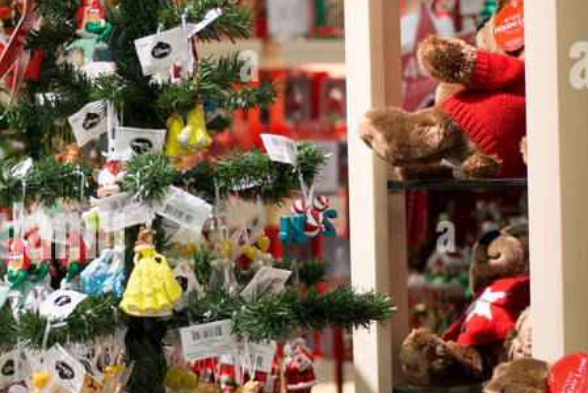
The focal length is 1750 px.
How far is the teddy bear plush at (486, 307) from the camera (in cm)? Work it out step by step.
Endpoints: (526, 225), (409, 383)
True size ≈ 31.8 cm
Size in pixels = √((526 - 409)² + (383 - 225)²) = 197 px
Distance from the camera = focal length × true size / size in pixels = 1750 × 31.8 / 197 = 282.5 cm
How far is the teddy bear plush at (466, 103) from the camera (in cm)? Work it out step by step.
Endpoints: (359, 124), (526, 124)
True size ≈ 26.6 cm
Size in pixels = 526 - 359 = 167 px
Distance from the camera = focal length × true size / size in pixels = 1750 × 26.6 / 167 = 278.7 cm
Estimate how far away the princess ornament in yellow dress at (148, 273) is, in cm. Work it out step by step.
Endpoints: (150, 226), (127, 314)
True size ≈ 11.9 cm
Size in pixels = √((150 - 127)² + (314 - 226)²) = 91 px
Distance from the camera = focal length × true size / size in pixels = 1750 × 11.9 / 91 = 228.8 cm
